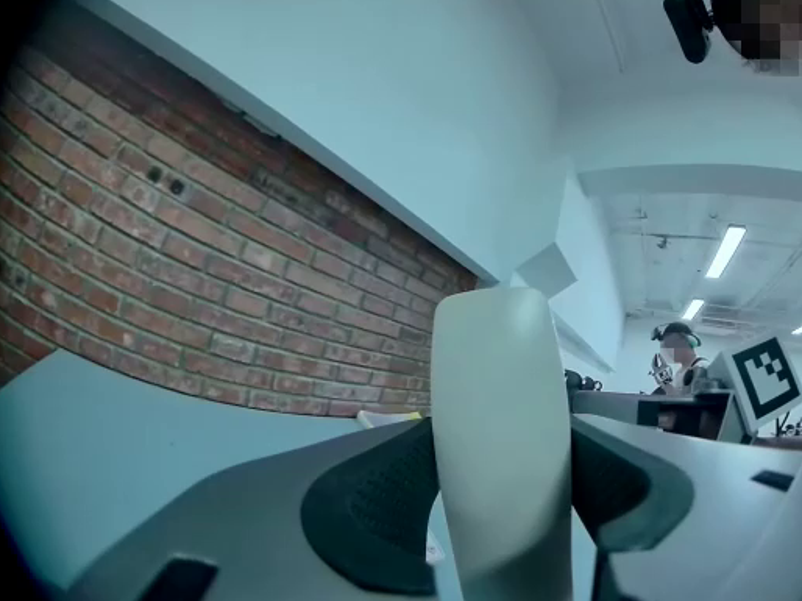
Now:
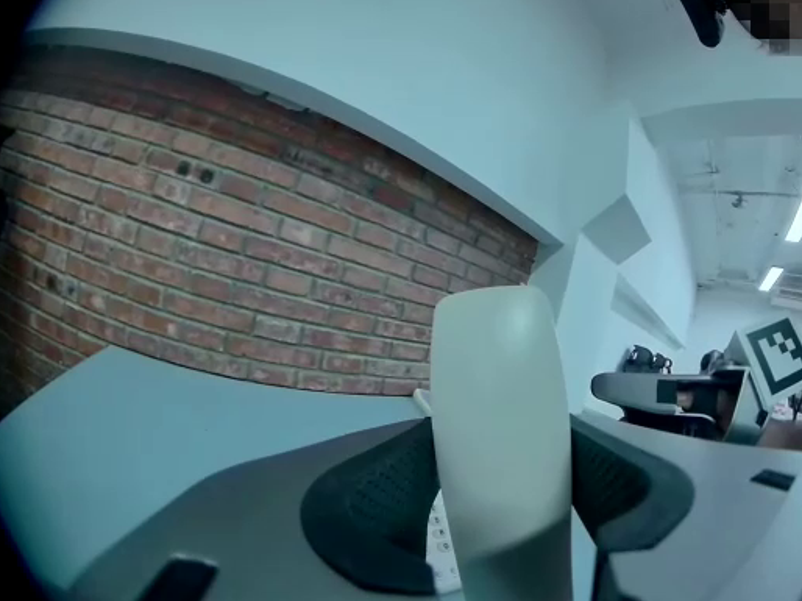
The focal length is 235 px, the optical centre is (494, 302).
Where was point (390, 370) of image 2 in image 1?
[336, 392]
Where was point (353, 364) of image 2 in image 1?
[302, 385]
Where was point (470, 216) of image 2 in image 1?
[418, 252]
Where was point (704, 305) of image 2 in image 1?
[631, 332]
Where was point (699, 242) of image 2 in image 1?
[627, 277]
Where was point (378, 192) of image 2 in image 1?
[336, 225]
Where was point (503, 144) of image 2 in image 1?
[453, 192]
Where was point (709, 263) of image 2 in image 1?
[636, 295]
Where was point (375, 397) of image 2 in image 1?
[321, 417]
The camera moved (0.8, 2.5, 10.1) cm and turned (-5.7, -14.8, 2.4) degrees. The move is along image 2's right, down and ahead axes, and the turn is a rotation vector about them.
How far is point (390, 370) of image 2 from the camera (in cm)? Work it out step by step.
In image 1: (336, 392)
Lens distortion: too large to triangulate
Depth ≈ 64.3 cm
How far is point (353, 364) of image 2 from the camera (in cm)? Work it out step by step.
In image 1: (302, 385)
Lens distortion: too large to triangulate
Depth ≈ 57.1 cm
